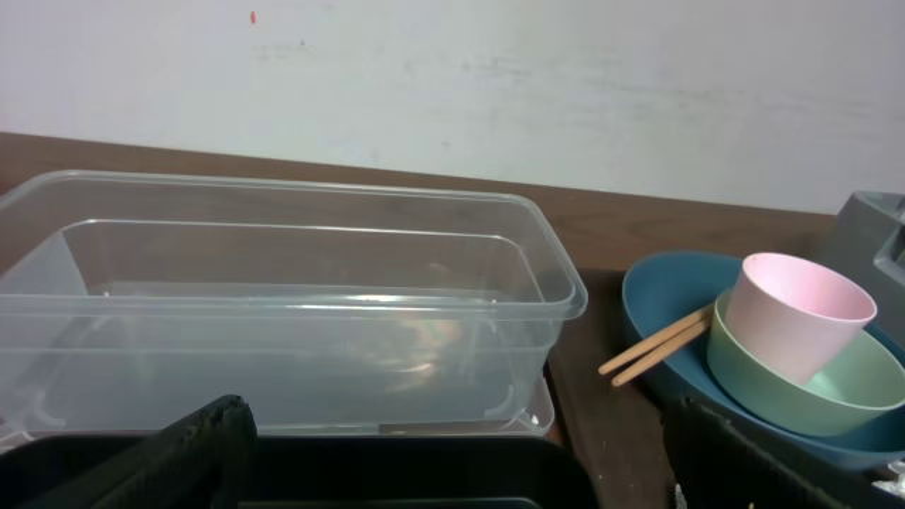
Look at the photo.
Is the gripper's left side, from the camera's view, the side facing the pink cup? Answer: No
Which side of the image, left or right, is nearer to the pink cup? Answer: Right
